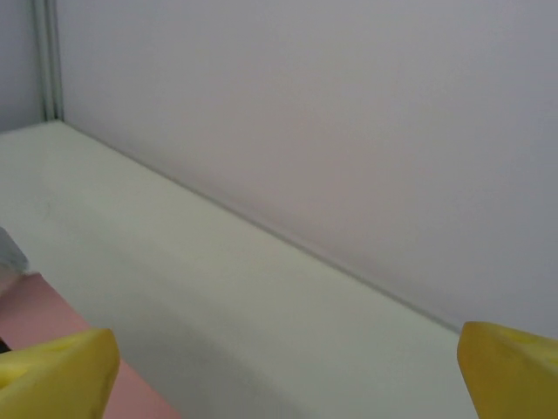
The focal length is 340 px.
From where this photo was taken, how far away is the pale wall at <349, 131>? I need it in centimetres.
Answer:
approximately 49.6 cm
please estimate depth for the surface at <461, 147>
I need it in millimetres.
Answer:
approximately 442 mm
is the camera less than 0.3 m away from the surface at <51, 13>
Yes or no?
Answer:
no
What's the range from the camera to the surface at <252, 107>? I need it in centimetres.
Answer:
approximately 54.5 cm
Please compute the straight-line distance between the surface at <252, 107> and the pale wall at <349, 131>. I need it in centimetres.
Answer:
approximately 16.1 cm
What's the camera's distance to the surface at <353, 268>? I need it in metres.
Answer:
approximately 0.600 m
